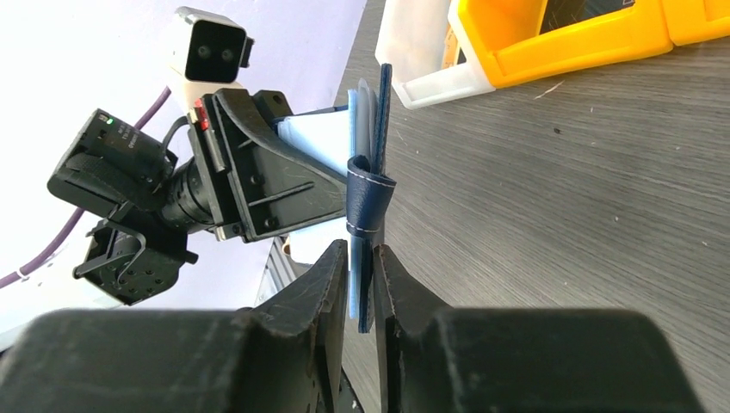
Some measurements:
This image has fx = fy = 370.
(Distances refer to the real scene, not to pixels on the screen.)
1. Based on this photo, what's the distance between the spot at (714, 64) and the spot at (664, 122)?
~0.035m
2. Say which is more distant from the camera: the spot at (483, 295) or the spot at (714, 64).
The spot at (483, 295) sits farther back.
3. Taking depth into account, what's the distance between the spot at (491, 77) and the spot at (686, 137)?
Approximately 0.131m.
